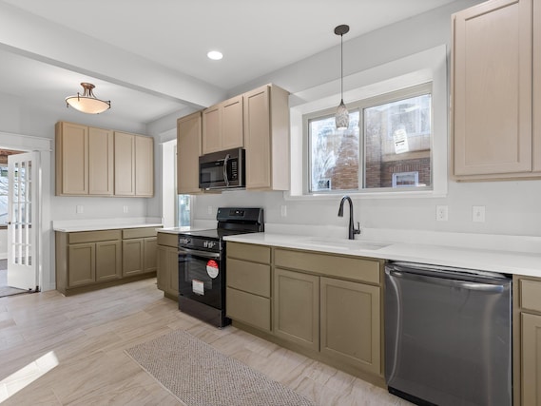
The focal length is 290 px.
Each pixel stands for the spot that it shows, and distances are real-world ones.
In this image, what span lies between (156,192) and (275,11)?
12.0ft

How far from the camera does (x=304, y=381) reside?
201cm

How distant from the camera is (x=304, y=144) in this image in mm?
3112

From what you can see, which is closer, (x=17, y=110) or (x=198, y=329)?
(x=198, y=329)

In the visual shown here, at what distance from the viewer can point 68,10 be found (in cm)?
217

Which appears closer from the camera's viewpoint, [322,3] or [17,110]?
[322,3]

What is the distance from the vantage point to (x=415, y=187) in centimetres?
242

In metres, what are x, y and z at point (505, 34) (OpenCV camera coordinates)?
(1.36, -0.98, 1.68)

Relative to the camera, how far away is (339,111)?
2.26m

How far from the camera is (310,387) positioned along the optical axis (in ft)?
6.40

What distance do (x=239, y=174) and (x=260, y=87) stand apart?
0.97m

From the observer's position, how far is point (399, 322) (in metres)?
1.76

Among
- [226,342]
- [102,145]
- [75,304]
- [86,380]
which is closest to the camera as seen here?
[86,380]

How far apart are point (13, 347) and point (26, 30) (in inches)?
102

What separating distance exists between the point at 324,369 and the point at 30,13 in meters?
3.52

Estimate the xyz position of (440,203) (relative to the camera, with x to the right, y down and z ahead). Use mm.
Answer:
(1276, 7, 2168)

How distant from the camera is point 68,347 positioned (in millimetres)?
2446

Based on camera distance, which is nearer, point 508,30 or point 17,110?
point 508,30

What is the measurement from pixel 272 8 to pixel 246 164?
139 cm

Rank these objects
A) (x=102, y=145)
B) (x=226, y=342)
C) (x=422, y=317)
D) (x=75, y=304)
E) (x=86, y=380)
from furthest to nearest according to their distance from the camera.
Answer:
(x=102, y=145) > (x=75, y=304) > (x=226, y=342) > (x=86, y=380) > (x=422, y=317)

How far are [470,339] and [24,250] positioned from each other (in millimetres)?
5264

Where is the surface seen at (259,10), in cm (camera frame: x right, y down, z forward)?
(-9, -150, 224)

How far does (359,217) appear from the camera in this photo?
8.38 ft
